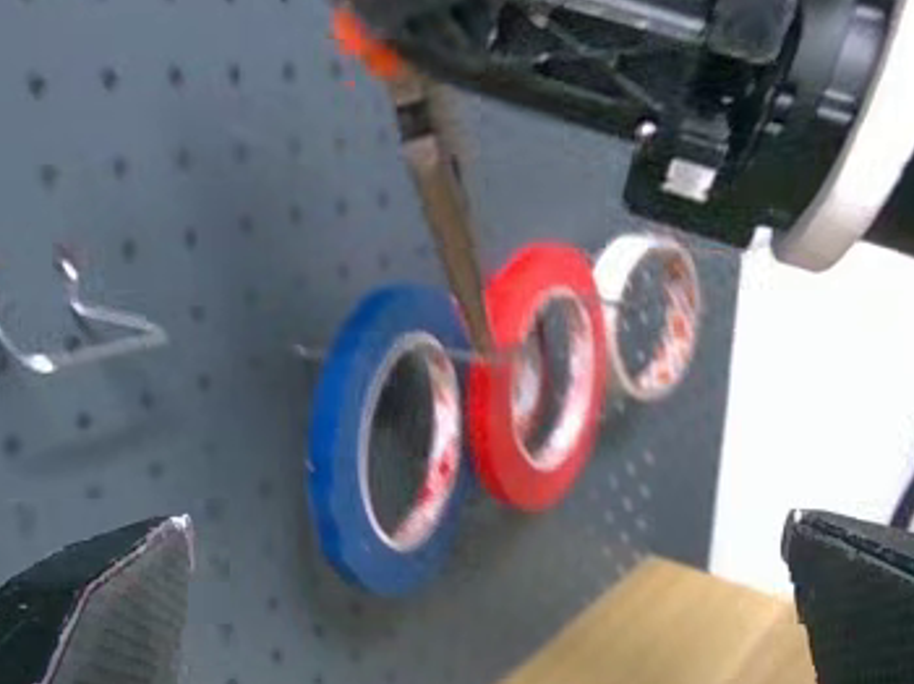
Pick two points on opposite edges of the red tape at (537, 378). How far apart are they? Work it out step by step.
Real size ≈ 11.7 cm
Edges: (512, 504), (565, 246)
Apparent size = √((565 − 512)² + (504 − 246)²) = 263 px
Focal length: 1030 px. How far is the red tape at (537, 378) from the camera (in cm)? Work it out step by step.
Depth = focal length × real size / apparent size = 1030 × 11.7 / 263 = 45.8 cm
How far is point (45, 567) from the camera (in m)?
0.086
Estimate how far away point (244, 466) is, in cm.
37.5
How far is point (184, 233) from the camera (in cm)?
33.1
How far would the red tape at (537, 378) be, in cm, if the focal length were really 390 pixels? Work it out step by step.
Depth = focal length × real size / apparent size = 390 × 11.7 / 263 = 17.3 cm
